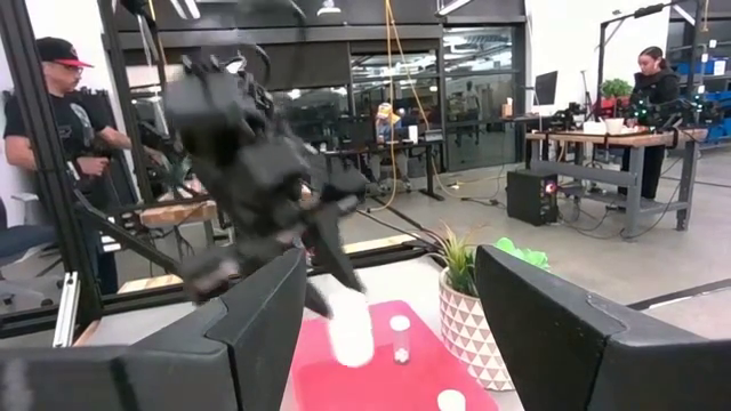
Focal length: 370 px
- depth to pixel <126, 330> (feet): 2.2
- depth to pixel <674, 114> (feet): 9.2
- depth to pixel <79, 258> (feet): 2.3
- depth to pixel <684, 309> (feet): 6.3
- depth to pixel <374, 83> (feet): 15.5
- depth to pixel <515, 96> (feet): 16.7
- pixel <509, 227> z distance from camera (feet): 11.2
